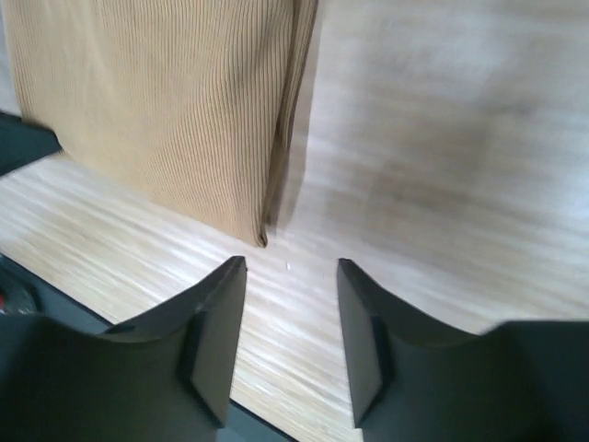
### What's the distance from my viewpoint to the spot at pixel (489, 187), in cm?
The spot at pixel (489, 187) sits about 12.8 centimeters away.

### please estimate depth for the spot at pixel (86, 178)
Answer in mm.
That's 255 millimeters.

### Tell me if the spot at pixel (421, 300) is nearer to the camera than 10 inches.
yes

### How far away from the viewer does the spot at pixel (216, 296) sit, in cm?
Close to 9.7 centimeters.

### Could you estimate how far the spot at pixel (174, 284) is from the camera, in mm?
About 254 millimeters.

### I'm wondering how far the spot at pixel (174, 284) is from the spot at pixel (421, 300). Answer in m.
Around 0.170 meters.

